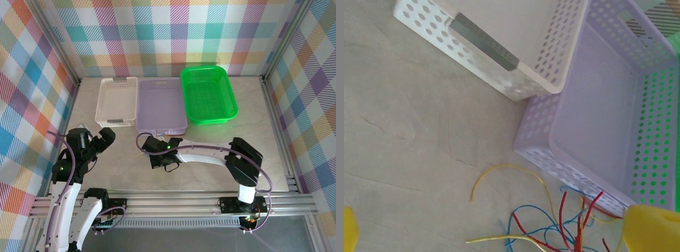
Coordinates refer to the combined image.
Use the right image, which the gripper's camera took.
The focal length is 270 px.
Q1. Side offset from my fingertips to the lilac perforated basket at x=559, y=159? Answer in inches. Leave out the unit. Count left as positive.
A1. -3.0

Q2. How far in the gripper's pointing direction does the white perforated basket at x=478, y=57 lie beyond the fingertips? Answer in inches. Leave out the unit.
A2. 9.0

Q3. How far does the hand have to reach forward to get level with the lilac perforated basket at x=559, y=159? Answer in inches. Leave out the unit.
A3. 6.7

